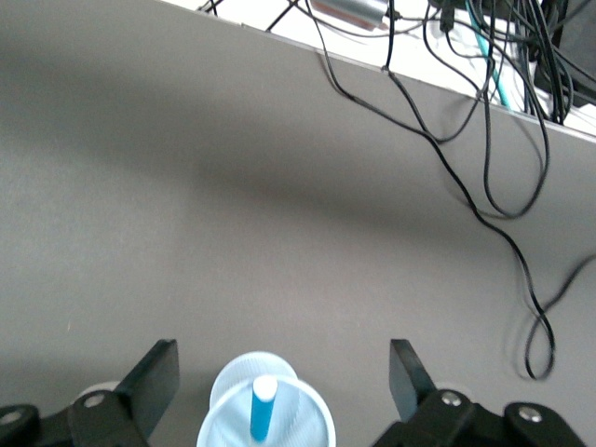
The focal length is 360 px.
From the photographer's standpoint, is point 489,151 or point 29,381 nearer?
point 29,381

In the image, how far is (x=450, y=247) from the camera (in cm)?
39.7

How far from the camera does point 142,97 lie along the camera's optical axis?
1.175 ft

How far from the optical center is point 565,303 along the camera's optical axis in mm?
413

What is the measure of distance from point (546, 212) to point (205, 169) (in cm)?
40.3

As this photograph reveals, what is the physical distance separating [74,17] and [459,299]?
49.4cm

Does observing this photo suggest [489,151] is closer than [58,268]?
No

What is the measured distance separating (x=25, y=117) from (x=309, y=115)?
273mm

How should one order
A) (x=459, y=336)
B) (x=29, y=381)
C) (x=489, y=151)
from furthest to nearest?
(x=489, y=151) > (x=459, y=336) > (x=29, y=381)

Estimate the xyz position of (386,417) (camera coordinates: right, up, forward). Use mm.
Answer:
(82, -185, 344)

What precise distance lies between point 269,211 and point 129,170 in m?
0.138

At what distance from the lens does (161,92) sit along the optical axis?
1.192 ft

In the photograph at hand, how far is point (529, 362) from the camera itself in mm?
388

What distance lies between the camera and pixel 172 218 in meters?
0.340

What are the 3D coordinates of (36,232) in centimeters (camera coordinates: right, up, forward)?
(-23.1, -0.7, 31.2)

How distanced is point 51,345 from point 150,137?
203mm

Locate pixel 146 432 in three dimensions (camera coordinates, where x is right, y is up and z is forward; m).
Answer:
(-0.052, -0.071, 0.122)

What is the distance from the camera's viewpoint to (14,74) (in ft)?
1.103

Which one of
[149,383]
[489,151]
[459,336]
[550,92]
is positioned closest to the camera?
[149,383]

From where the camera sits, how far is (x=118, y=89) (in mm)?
354

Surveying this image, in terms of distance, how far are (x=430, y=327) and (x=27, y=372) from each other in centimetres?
36.6

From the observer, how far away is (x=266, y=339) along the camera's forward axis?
1.100ft

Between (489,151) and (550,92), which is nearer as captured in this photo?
(489,151)
